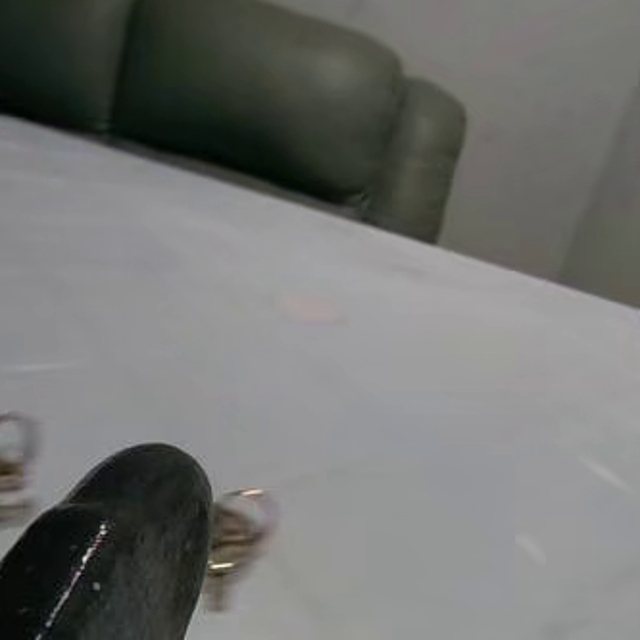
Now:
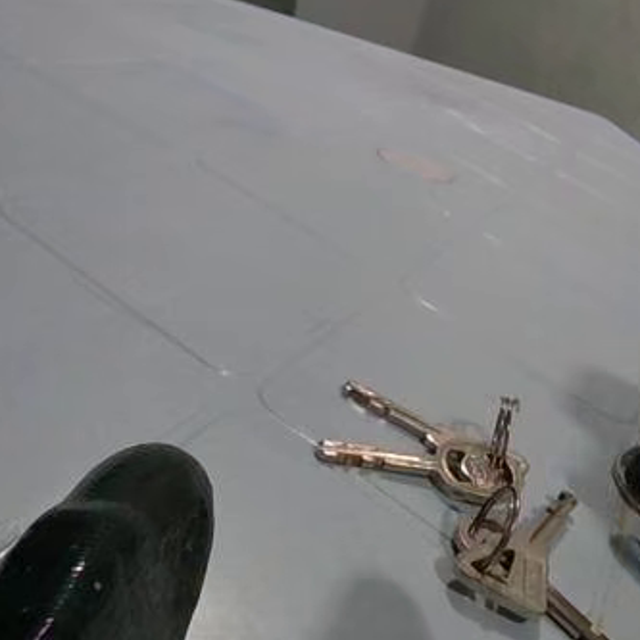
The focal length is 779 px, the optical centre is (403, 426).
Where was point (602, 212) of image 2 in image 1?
[518, 368]
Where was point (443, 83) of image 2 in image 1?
[459, 271]
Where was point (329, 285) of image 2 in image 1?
[60, 349]
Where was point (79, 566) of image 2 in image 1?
on the gripper
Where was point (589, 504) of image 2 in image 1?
hidden
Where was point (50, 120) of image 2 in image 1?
out of view
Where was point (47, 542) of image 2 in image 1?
on the gripper
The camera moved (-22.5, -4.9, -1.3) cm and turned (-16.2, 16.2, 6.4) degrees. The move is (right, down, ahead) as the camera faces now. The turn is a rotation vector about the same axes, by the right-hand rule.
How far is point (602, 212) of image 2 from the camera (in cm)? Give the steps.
In image 1: (518, 368)
Lens distortion: small
With the camera's turn undone = (518, 368) rotated by (16.2, -16.2, -6.4) degrees = (275, 134)
Parallax in x = 275 − 602 = -327 px
Pixels from centre = 275 − 403 = -128 px
Depth = (focal length × move right − pixels from centre × move ahead) ÷ parallax = (779 × (-22.5) − (-128) × (-1.3)) ÷ (-327) = (-17527.5 − 166.4) ÷ (-327) = -17693.9 ÷ (-327) = 54.1 cm
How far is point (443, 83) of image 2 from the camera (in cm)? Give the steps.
In image 1: (459, 271)
Lens distortion: small
With the camera's turn undone = (459, 271) rotated by (16.2, -16.2, -6.4) degrees = (195, 20)
Parallax in x = 195 − 443 = -248 px
Pixels from centre = 195 − 403 = -208 px
Depth = (focal length × move right − pixels from centre × move ahead) ÷ parallax = (779 × (-22.5) − (-208) × (-1.3)) ÷ (-248) = (-17527.5 − 270.4) ÷ (-248) = -17797.9 ÷ (-248) = 71.8 cm
